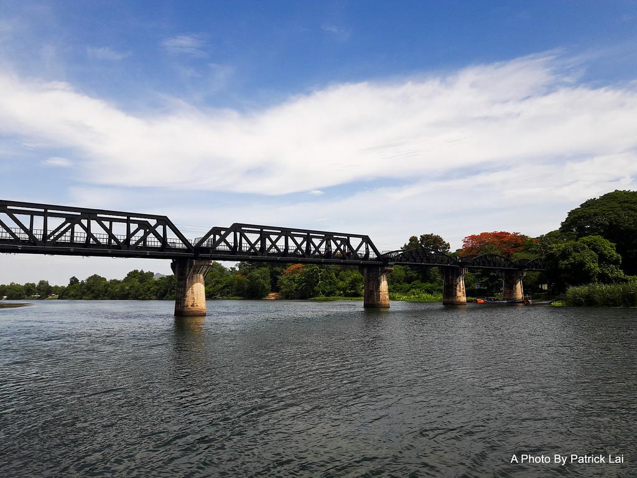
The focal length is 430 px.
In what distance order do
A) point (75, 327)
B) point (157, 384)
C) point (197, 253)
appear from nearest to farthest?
point (157, 384) < point (75, 327) < point (197, 253)

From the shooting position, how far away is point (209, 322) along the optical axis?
61500 mm

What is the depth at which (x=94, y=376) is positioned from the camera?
24375 millimetres

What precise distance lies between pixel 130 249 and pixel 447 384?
5154 centimetres

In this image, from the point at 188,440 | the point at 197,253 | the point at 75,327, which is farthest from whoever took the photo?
the point at 197,253

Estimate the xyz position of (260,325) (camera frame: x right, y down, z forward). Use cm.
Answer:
(-753, 1136, 5659)

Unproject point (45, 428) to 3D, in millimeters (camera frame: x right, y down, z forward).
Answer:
(-9944, 6890, 15727)

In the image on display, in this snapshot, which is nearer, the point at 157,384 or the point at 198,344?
the point at 157,384

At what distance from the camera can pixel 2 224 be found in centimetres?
5116

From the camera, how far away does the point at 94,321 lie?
222ft

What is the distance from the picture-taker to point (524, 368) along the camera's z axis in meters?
25.8

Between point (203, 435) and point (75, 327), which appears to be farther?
point (75, 327)

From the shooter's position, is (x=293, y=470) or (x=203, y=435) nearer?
(x=293, y=470)

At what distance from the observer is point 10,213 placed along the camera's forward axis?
5234 centimetres

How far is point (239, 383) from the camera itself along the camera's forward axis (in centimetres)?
2261

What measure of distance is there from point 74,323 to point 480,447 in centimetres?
6376

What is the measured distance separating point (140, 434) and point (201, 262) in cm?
5490

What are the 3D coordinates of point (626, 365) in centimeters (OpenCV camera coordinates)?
(1852, 757, 2598)

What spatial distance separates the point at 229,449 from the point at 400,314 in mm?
66199

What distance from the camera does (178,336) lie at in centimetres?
4388

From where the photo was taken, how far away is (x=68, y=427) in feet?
51.9

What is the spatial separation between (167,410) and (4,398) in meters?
8.51

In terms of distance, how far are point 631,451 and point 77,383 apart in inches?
959
